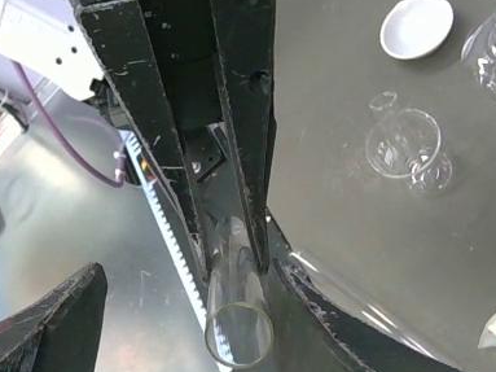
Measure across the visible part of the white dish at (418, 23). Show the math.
True span ≈ 6.3 cm
Opposite edges: (382, 27), (451, 27)
Apparent span = 451 − 382 = 69 px
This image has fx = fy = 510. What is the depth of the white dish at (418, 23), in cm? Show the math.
Depth = focal length × true span ÷ apparent span = 510 × 6.3 ÷ 69 = 46.6 cm
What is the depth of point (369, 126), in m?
0.497
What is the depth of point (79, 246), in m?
0.710
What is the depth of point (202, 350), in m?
0.536
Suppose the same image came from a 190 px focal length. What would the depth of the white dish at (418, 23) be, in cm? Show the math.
Depth = focal length × true span ÷ apparent span = 190 × 6.3 ÷ 69 = 17.3 cm
